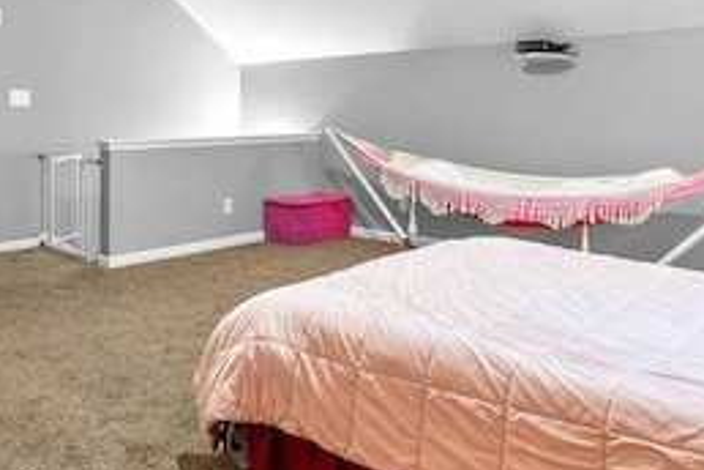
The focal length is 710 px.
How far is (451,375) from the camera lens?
1723mm

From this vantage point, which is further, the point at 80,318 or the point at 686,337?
the point at 80,318

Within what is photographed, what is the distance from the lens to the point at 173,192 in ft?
15.7

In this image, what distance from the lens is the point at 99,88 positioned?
17.1ft

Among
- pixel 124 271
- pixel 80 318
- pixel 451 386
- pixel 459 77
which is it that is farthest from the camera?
pixel 459 77

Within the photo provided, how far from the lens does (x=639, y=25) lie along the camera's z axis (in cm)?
443

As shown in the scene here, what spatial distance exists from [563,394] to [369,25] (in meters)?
4.03

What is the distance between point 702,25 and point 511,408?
3.45 m

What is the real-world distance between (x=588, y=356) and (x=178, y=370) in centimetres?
166

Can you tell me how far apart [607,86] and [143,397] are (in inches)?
134

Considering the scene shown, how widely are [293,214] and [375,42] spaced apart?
145 cm

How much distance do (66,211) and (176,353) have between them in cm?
240

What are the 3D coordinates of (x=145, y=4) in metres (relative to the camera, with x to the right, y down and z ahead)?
(-1.70, -1.89, 5.43)

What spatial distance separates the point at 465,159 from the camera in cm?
523

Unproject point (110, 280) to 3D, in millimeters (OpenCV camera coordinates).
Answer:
(-1453, 264, 4133)

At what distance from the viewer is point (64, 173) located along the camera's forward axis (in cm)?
491

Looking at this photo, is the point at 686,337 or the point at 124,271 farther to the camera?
the point at 124,271

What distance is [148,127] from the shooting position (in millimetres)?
5663

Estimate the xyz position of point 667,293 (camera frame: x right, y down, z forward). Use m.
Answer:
(0.90, 0.14, 2.41)

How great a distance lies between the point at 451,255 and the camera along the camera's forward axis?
8.63 ft

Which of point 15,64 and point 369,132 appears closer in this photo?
point 15,64

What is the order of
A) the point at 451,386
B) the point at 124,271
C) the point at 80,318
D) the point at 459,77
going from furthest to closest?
the point at 459,77
the point at 124,271
the point at 80,318
the point at 451,386

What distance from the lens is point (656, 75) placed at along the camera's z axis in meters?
4.49
